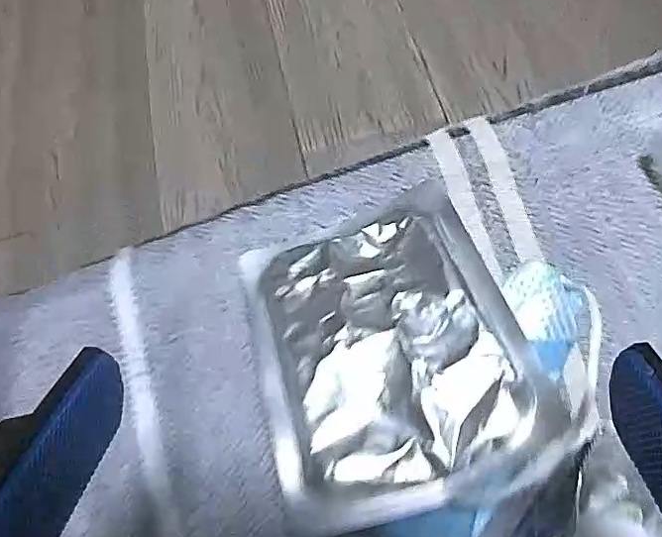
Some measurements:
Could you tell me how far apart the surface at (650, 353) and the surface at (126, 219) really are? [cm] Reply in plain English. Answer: About 43.4 centimetres apart.
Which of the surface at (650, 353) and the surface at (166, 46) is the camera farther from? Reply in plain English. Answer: The surface at (166, 46), it's more distant.
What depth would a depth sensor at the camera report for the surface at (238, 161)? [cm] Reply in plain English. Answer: Close to 47.5 centimetres.
